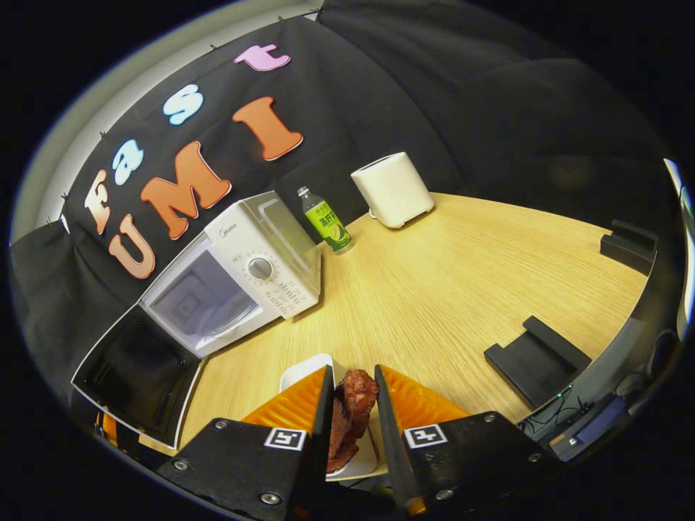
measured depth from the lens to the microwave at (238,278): 37.0 cm.
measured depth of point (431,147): 71.5 cm.
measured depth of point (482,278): 22.8 cm.
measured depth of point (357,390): 10.4 cm.
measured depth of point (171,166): 60.8 cm.
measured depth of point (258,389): 28.1 cm.
